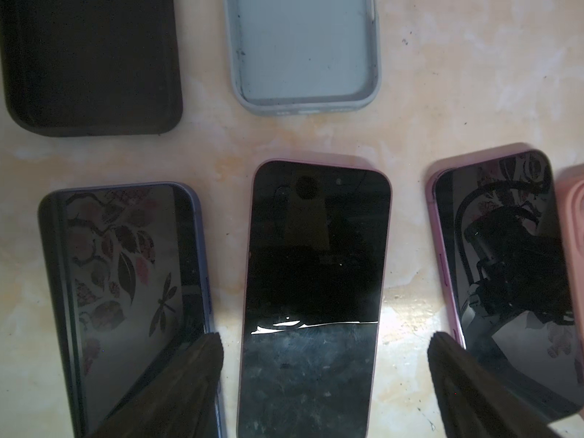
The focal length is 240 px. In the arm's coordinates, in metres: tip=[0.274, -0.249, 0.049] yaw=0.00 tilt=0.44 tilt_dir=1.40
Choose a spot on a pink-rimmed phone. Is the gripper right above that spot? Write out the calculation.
Pink-rimmed phone: at (316, 288)
Going straight down, the gripper lands at: (315, 309)
Error right in the picture ≈ 0.000 m
Error up in the picture ≈ 0.010 m
Picture right, in the arm's axes = (cos(yaw), sin(yaw)) = (cos(0.00), sin(0.00)) = (1.000, 0.000)
Picture up, in the arm's axes = (-sin(yaw), cos(yaw)) = (0.000, 1.000)
Move = error right × picture right + error up × picture up = 0.000 × (1.000, 0.000) + 0.010 × (0.000, 1.000) = (0.000, 0.010) m
Goal = tip + move = (0.274, -0.249) + (0.000, 0.010) = (0.274, -0.239) m
Length of the move = √(0.000² + 0.010²) = 0.010 m
Lined up (within 0.02 m)? 0.010 < 0.02, so yes
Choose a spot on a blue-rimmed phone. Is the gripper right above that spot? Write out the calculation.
Blue-rimmed phone: at (121, 288)
Going straight down, the gripper lands at: (315, 309)
Error right in the picture ≈ -0.095 m
Error up in the picture ≈ 0.013 m
Picture right, in the arm's axes = (cos(yaw), sin(yaw)) = (cos(0.00), sin(0.00)) = (1.000, 0.000)
Picture up, in the arm's axes = (-sin(yaw), cos(yaw)) = (0.000, 1.000)
Move = error right × picture right + error up × picture up = -0.095 × (1.000, 0.000) + 0.013 × (0.000, 1.000) = (-0.095, 0.013) m
Goal = tip + move = (0.274, -0.249) + (-0.095, 0.013) = (0.179, -0.236) m
Length of the move = √((-0.095)² + 0.013²) = 0.096 m
Lined up (within 0.02 m)? 0.096 ≥ 0.02, so no
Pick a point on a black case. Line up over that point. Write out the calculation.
Black case: at (91, 64)
Going straight down, the gripper lands at: (315, 309)
Error right in the picture ≈ -0.107 m
Error up in the picture ≈ 0.114 m
Picture right, in the arm's axes = (cos(yaw), sin(yaw)) = (cos(0.00), sin(0.00)) = (1.000, 0.000)
Picture up, in the arm's axes = (-sin(yaw), cos(yaw)) = (0.000, 1.000)
Move = error right × picture right + error up × picture up = -0.107 × (1.000, 0.000) + 0.114 × (0.000, 1.000) = (-0.107, 0.114) m
Goal = tip + move = (0.274, -0.249) + (-0.107, 0.114) = (0.167, -0.135) m
Length of the move = √((-0.107)² + 0.114²) = 0.156 m
Lined up before moving (within 0.02 m)? 0.156 ≥ 0.02, so no
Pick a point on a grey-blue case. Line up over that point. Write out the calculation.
Grey-blue case: at (302, 57)
Going straight down, the gripper lands at: (315, 309)
Error right in the picture ≈ -0.007 m
Error up in the picture ≈ 0.124 m
Picture right, in the arm's axes = (cos(yaw), sin(yaw)) = (cos(0.00), sin(0.00)) = (1.000, 0.000)
Picture up, in the arm's axes = (-sin(yaw), cos(yaw)) = (0.000, 1.000)
Move = error right × picture right + error up × picture up = -0.007 × (1.000, 0.000) + 0.124 × (0.000, 1.000) = (-0.007, 0.124) m
Goal = tip + move = (0.274, -0.249) + (-0.007, 0.124) = (0.267, -0.125) m
Length of the move = √((-0.007)² + 0.124²) = 0.124 m
Lined up before moving (within 0.02 m)? 0.124 ≥ 0.02, so no
